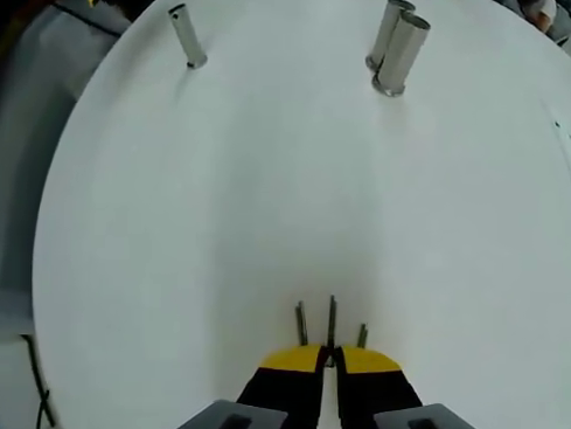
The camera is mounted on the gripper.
Camera distance of the spot at <216, 233>? Answer in a sentence.
Along the camera's viewing axis, the spot at <216, 233> is 5.3 inches out.
Distance, the spot at <325, 195> to the spot at <216, 233>? Answer in a sentence.
The vector from the spot at <325, 195> to the spot at <216, 233> has a length of 2.5 inches.
How far back from the lens is the spot at <227, 253>? Answer in a sentence.
The camera sees the spot at <227, 253> at a depth of 5.1 inches.
What's the depth to the spot at <239, 95>? Answer in a sentence.
Seen from the camera, the spot at <239, 95> lies at a depth of 6.4 inches.
how far is it the spot at <396, 144> to the spot at <227, 253>
Answer in a sentence.
The Euclidean distance from the spot at <396, 144> to the spot at <227, 253> measures 4.8 inches.
camera to the spot at <396, 144> distance pls
Answer in a sentence.
The spot at <396, 144> appears at a camera distance of 5.6 inches.
Let me know the depth of the spot at <325, 195>. Answer in a sentence.
The z-distance from the camera to the spot at <325, 195> is 5.4 inches.
Say the depth of the spot at <127, 291>. Answer in a sentence.
Relative to the camera, the spot at <127, 291> sits at a depth of 5.1 inches.
